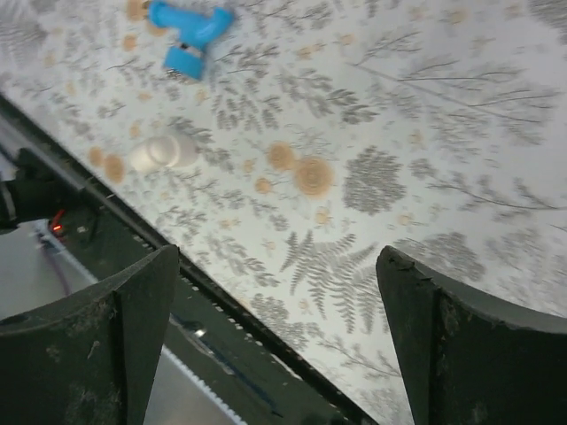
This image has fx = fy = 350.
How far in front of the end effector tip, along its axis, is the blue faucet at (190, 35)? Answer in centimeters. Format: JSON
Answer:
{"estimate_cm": 28.5}
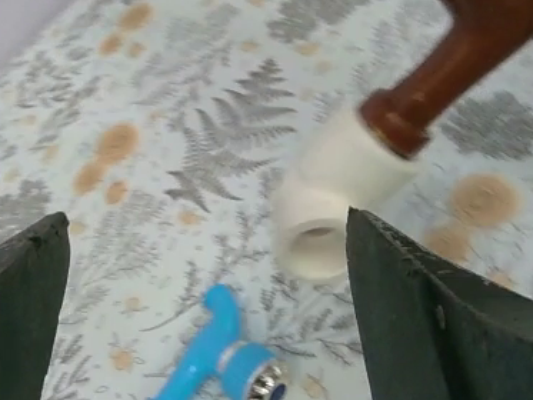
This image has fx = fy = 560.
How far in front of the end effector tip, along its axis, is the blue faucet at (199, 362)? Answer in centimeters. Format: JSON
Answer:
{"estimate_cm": 4.9}
